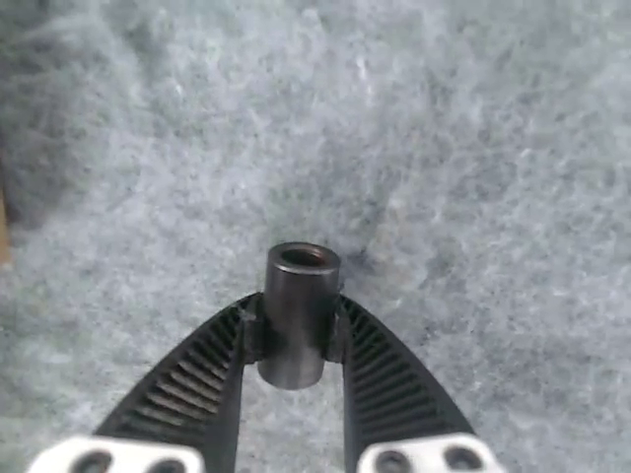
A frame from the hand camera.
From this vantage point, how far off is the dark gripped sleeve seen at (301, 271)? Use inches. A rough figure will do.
4 inches.
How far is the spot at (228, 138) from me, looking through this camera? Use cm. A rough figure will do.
12 centimetres.
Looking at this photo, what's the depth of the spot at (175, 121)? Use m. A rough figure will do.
0.12 metres.
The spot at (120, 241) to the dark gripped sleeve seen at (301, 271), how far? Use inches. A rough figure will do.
2 inches.
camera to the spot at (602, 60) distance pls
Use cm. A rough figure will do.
11 centimetres.
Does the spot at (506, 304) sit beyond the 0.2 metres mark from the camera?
No.
